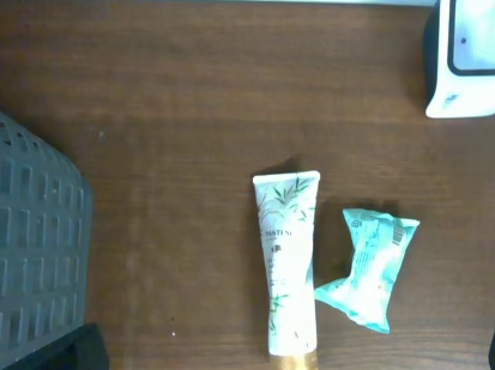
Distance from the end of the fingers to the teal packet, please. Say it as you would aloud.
Thirty centimetres

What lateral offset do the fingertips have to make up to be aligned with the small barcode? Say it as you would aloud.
Ten centimetres to the right

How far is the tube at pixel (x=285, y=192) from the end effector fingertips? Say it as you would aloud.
Thirty-two centimetres

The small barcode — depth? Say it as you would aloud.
Forty centimetres

